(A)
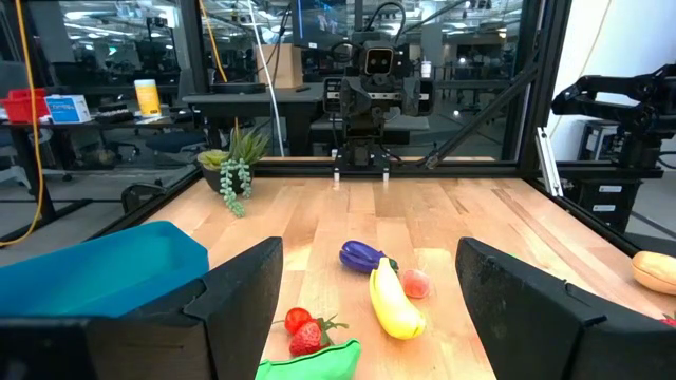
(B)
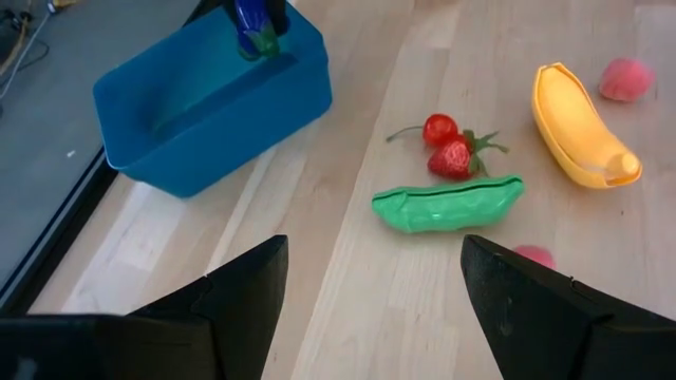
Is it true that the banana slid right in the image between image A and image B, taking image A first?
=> Yes
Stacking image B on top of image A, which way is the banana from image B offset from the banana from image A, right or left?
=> Right
